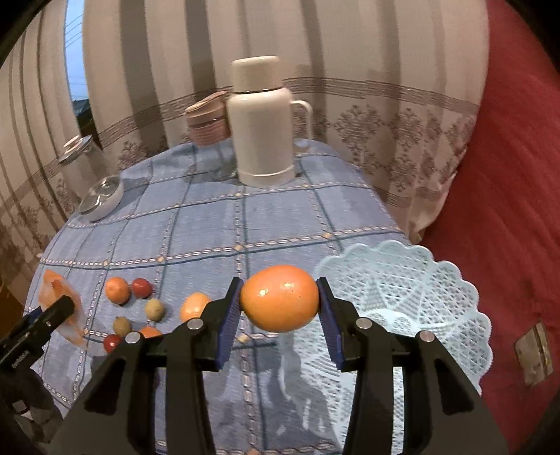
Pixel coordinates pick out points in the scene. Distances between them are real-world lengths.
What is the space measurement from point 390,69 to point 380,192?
0.456m

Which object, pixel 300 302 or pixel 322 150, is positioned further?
pixel 322 150

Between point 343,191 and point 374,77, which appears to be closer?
point 343,191

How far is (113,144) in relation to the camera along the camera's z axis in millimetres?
455

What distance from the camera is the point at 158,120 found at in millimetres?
497

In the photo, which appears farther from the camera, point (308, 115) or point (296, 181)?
point (296, 181)

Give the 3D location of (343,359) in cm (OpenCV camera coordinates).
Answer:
(2.3, 4.6, 6.3)

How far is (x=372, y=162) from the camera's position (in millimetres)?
688

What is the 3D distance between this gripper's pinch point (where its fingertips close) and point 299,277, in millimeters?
30

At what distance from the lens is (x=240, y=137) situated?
14.02 inches

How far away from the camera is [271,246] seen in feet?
0.969

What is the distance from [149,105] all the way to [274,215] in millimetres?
503

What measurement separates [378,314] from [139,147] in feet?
2.345

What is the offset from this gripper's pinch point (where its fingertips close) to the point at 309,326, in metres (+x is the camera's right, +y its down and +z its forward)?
(0.029, 0.054, 0.057)

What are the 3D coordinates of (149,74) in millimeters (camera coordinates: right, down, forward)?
(-350, -423, 395)

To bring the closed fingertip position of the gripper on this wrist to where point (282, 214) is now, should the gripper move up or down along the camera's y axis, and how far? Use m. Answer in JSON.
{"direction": "up", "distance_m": 0.059}

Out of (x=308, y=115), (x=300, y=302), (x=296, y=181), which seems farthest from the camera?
(x=296, y=181)

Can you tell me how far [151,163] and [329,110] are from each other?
51.2cm

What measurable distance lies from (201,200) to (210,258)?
0.148m

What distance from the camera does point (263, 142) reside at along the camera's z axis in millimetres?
352

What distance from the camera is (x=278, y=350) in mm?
193

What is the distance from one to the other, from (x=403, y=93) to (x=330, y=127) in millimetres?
272

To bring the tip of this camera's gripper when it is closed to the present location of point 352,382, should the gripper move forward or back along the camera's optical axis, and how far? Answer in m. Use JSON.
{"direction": "forward", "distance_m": 0.026}

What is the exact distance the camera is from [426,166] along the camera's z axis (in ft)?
2.173

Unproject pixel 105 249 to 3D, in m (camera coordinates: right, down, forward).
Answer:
(-0.329, 0.038, 0.314)

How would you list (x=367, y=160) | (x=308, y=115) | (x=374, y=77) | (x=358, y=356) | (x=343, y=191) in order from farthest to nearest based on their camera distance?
1. (x=367, y=160)
2. (x=374, y=77)
3. (x=343, y=191)
4. (x=308, y=115)
5. (x=358, y=356)

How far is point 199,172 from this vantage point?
47.9 centimetres
